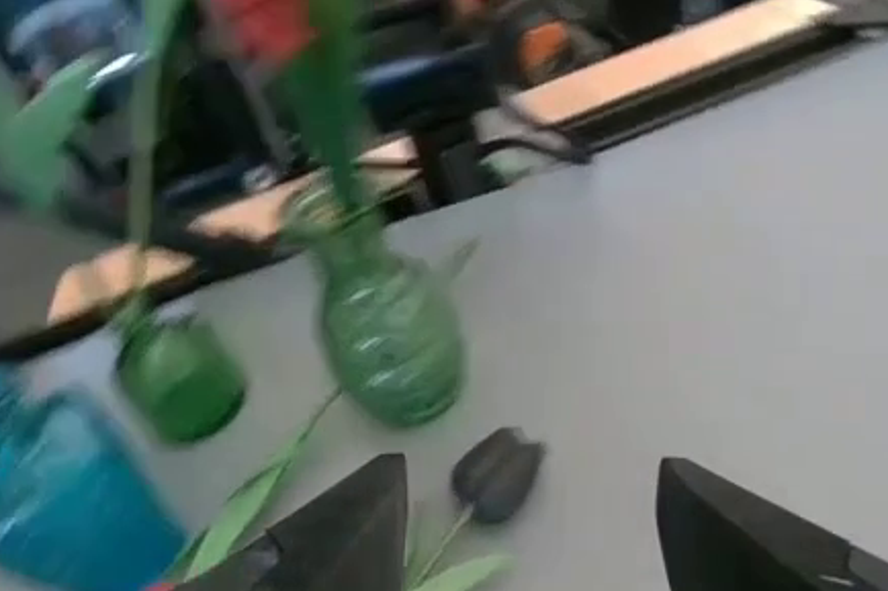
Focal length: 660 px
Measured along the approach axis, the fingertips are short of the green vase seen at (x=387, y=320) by 22 cm.
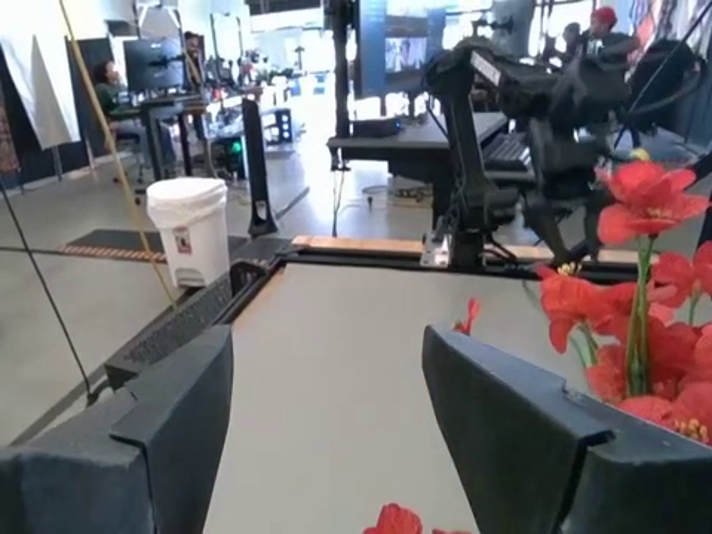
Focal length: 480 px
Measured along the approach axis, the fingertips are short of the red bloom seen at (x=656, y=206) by 8 cm.
